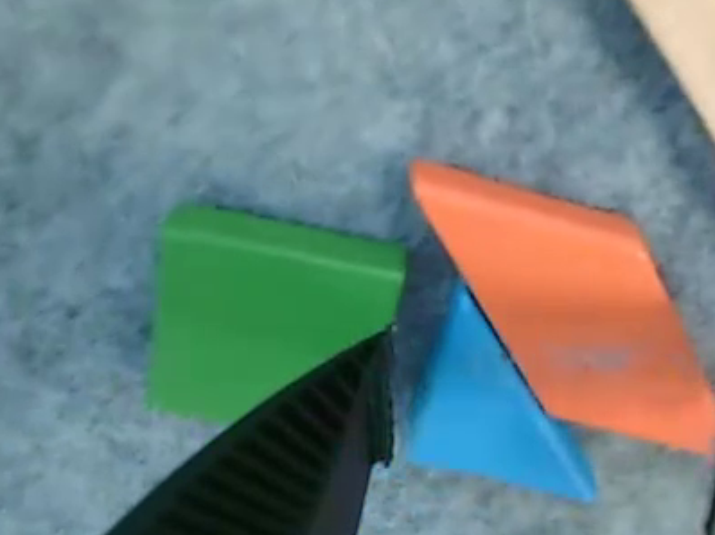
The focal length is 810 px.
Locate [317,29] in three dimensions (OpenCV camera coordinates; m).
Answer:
(-0.005, -0.032, 0.110)

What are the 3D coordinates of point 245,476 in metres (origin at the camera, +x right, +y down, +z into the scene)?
(-0.013, 0.025, 0.099)

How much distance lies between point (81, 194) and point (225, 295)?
27 mm

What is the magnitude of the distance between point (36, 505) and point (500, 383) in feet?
0.307

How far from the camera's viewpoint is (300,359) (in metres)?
0.128

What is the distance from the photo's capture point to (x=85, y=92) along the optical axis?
0.118 metres

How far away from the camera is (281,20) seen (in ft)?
0.362

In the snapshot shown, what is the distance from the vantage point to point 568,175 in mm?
118

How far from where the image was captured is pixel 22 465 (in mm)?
156

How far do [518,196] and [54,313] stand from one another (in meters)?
0.078

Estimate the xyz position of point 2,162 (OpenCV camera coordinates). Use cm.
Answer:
(-5.2, -1.6, 12.5)

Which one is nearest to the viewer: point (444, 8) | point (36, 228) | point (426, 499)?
point (444, 8)

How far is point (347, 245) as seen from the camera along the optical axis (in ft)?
0.399

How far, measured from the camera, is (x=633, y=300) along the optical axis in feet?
0.387

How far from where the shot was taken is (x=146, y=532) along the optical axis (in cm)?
9.0

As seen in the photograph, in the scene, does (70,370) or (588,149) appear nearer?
(588,149)

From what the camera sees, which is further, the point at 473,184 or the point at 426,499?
the point at 426,499

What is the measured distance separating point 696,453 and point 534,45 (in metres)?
0.082

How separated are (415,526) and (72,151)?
3.65 inches

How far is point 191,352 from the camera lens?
0.129 meters

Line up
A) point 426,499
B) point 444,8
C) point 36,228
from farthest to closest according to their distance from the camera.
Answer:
point 426,499 → point 36,228 → point 444,8

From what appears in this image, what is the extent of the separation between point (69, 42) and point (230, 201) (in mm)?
31

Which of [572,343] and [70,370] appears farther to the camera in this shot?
[70,370]
